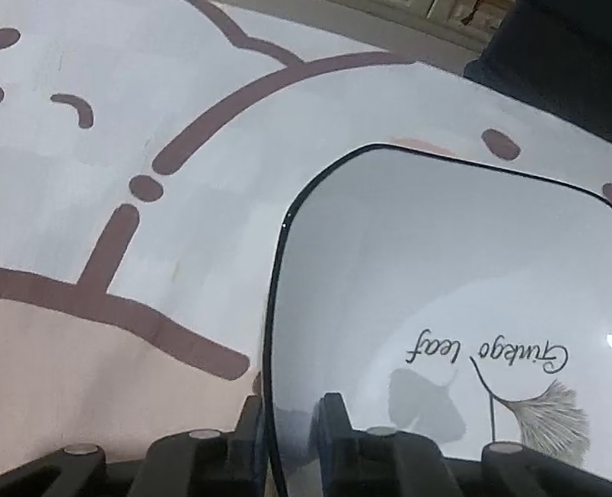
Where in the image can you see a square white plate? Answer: (489, 300)
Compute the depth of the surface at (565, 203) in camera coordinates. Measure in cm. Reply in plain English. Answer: 20.5 centimeters, roughly.
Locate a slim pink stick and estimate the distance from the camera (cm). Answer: I'd need a view that shows the slim pink stick, and this one doesn't.
